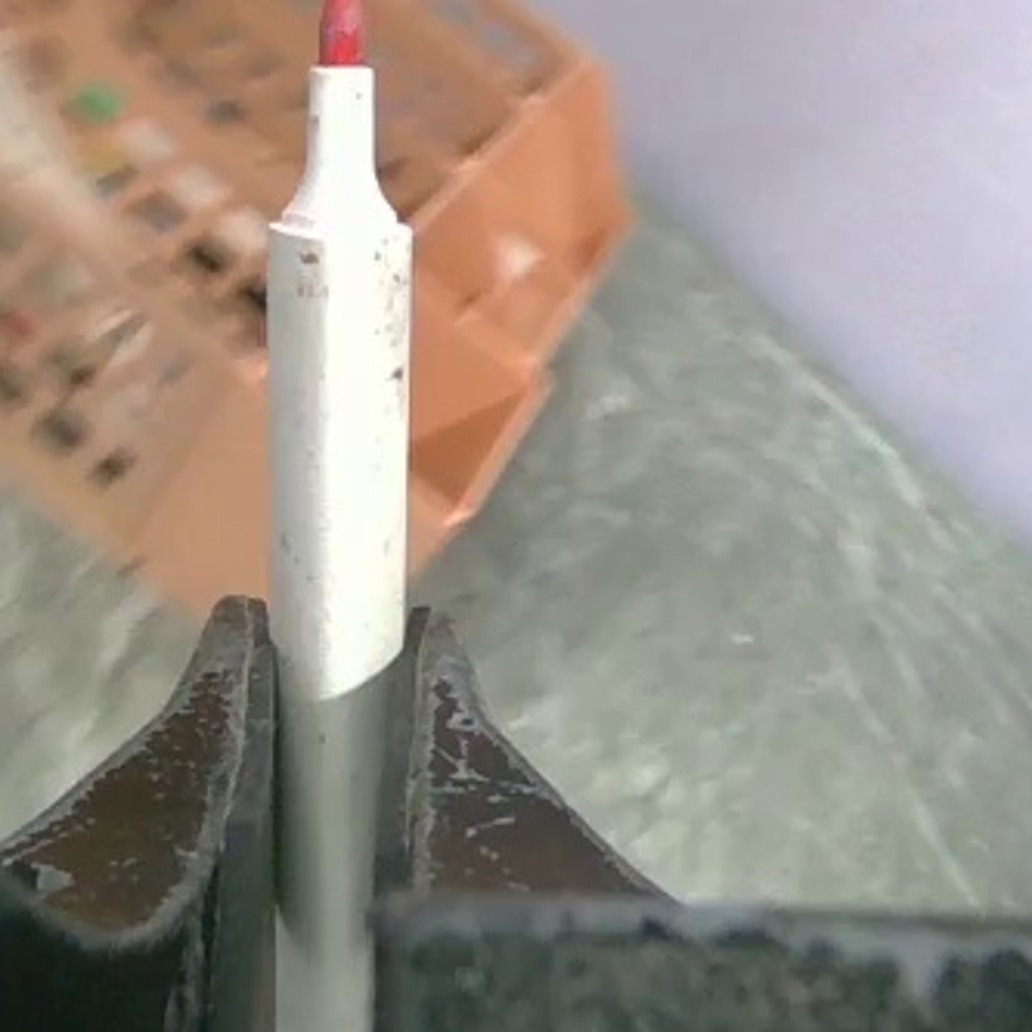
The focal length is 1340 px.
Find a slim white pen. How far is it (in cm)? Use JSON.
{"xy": [339, 240], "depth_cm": 11.1}
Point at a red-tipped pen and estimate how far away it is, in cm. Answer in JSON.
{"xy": [333, 35], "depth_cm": 11.1}
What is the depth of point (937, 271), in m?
0.75
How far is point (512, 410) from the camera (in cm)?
40.2
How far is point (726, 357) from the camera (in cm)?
67.7
